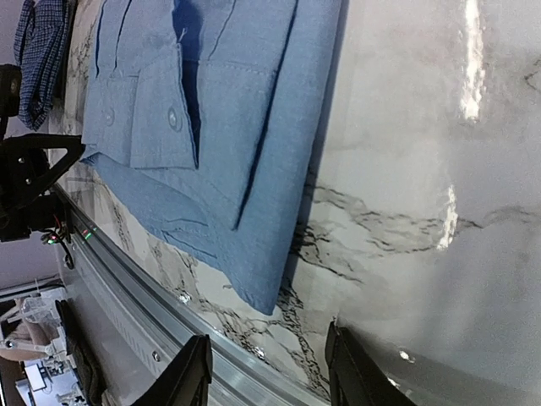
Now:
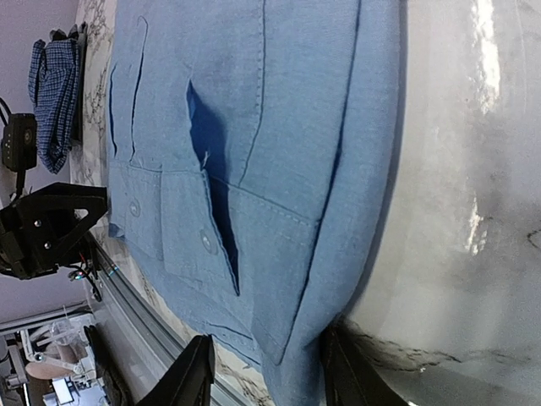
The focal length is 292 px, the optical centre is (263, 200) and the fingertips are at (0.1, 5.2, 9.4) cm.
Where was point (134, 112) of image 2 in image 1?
[122, 30]
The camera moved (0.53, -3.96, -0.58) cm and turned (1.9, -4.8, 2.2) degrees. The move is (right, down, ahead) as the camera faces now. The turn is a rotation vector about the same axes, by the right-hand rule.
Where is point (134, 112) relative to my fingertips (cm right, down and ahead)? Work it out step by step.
Match in image 1: (122, 30)
Lens distortion: too large to triangulate
Estimated depth: about 18.4 cm
Right of the camera: about -9.0 cm
Down from the camera: about -6.1 cm
Offset = (right, down, depth) - fingertips = (-9.0, -6.1, 18.4) - (0.1, 5.2, 9.4) = (-9.1, -11.3, 9.0) cm
If I closed now, would that point be between the fingertips? no
